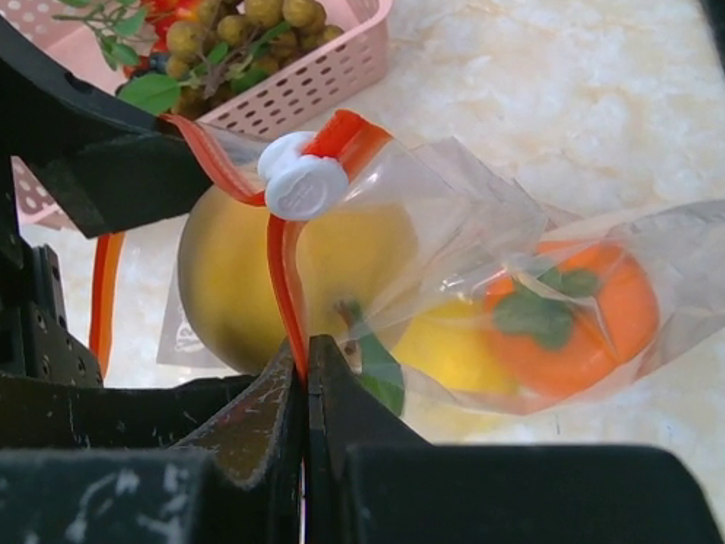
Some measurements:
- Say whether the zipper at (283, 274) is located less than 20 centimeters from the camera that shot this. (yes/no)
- yes
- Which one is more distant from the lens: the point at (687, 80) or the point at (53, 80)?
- the point at (687, 80)
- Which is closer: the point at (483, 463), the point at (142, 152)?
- the point at (483, 463)
